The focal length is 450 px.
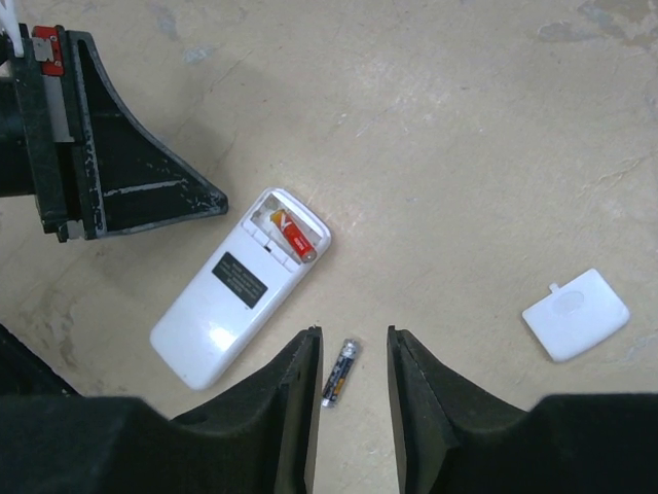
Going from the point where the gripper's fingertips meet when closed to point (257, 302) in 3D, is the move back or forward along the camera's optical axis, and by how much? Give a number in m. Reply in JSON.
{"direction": "forward", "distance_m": 0.129}

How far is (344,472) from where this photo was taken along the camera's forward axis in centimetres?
26.9

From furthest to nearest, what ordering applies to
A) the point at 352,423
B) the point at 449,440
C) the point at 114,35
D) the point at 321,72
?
the point at 114,35 > the point at 321,72 > the point at 352,423 > the point at 449,440

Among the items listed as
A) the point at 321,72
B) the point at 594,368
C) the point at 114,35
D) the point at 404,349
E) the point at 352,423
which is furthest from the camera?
the point at 114,35

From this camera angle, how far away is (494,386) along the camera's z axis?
250 mm

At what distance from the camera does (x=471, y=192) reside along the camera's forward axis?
0.872 ft

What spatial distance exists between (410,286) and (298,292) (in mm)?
72

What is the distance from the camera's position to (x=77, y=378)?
32.8cm

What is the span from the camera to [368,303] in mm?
276

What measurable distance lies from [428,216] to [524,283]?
69mm

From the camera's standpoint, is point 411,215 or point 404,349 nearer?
point 404,349

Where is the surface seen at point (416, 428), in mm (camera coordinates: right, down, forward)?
(17, 34, 82)

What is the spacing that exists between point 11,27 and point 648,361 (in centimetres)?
34.8

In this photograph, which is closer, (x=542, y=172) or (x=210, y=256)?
(x=542, y=172)

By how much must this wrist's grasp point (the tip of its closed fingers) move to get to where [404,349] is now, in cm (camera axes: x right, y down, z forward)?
(1.1, -0.2, -3.2)

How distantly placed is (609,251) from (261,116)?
0.234 m

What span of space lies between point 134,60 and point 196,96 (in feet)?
0.209

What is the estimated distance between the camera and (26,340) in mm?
344

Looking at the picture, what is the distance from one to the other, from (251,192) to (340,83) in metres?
0.094

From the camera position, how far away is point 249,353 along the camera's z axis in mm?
294

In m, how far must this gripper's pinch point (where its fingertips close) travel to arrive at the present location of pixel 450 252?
0.137

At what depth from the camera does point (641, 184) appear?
9.45 inches

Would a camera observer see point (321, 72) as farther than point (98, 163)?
Yes

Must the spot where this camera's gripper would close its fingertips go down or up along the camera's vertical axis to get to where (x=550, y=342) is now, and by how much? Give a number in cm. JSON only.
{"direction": "down", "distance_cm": 2.5}

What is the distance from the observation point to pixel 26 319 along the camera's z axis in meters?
0.346

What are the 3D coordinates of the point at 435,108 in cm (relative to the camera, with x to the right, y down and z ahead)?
(6.7, -8.7, 27.7)

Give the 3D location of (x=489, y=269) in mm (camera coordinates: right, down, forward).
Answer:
(95, 13, 258)
